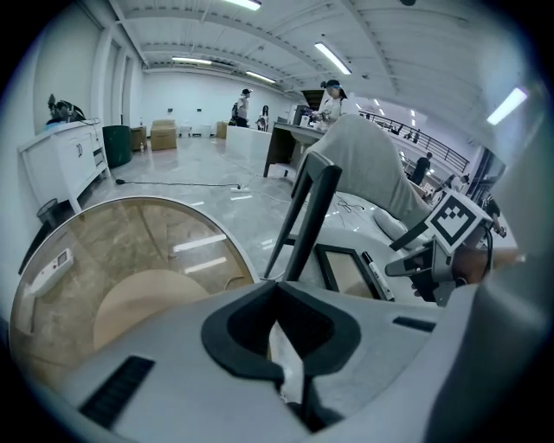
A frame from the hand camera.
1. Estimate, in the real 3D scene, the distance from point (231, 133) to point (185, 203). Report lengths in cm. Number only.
331.4
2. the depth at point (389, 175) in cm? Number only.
36.7
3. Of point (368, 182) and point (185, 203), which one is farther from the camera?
point (368, 182)
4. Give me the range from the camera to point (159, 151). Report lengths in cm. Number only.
200.1
